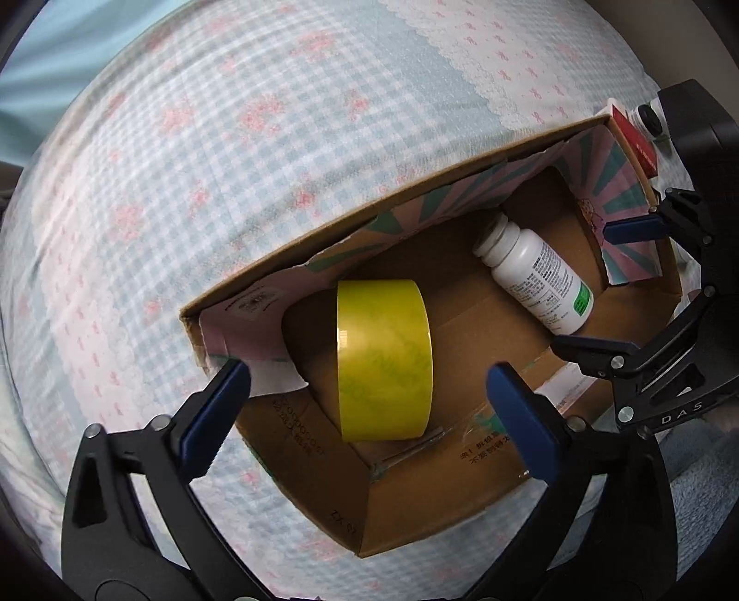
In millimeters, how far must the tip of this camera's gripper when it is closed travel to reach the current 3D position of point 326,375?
86

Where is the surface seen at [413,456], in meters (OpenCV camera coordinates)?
(0.035, 0.135, 0.194)

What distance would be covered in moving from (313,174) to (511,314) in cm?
19.4

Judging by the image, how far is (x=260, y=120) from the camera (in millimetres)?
214

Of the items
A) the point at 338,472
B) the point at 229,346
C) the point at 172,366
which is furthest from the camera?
the point at 172,366

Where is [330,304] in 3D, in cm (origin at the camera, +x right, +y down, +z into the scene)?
(-2.9, 1.4, 20.6)

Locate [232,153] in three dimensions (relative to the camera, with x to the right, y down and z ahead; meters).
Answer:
(-0.121, -0.117, 0.212)

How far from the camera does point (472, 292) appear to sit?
209mm

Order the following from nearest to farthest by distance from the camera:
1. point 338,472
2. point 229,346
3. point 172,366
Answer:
point 229,346 < point 338,472 < point 172,366

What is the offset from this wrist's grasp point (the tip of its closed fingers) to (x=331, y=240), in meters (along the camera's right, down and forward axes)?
(-0.018, -0.056, 0.001)

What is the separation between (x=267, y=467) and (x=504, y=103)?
0.347 metres

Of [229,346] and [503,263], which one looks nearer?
[229,346]

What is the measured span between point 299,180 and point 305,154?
2.4 cm

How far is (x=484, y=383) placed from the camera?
207 millimetres

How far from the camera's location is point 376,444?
0.203 metres

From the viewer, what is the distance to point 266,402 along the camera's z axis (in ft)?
0.496

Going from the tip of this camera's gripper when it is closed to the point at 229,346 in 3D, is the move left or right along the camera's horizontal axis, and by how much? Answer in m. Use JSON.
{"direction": "left", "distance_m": 0.077}

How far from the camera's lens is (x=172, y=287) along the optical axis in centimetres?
20.6

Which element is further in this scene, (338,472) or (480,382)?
(480,382)

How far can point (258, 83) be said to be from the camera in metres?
0.216

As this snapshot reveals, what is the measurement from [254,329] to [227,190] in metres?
0.125

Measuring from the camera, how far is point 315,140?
21.3 centimetres

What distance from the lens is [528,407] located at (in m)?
0.076

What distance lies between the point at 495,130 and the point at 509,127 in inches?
0.73

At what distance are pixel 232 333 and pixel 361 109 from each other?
8.11 inches

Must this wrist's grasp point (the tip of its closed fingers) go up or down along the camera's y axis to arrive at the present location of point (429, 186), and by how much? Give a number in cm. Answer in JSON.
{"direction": "up", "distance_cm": 8.0}

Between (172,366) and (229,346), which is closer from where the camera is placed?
(229,346)
